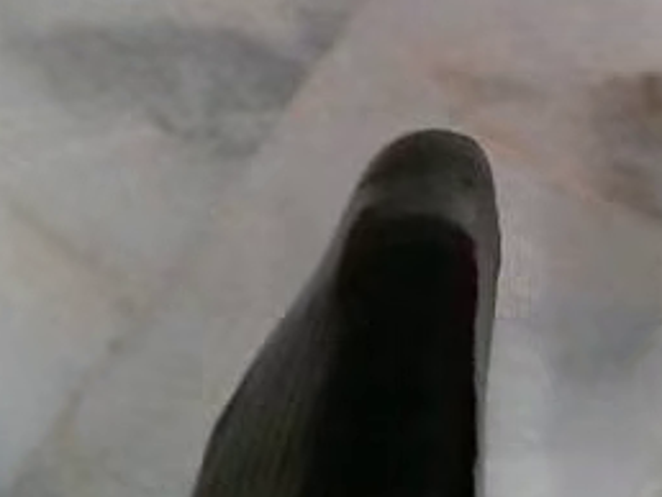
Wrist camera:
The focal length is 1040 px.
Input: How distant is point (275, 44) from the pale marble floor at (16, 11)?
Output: 17.5 cm.
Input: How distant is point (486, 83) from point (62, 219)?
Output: 28.6 cm.
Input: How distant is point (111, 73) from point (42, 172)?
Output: 7.8 cm.
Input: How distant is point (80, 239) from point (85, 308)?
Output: 4.4 cm.
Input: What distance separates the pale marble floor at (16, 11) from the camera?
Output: 70.3 cm.
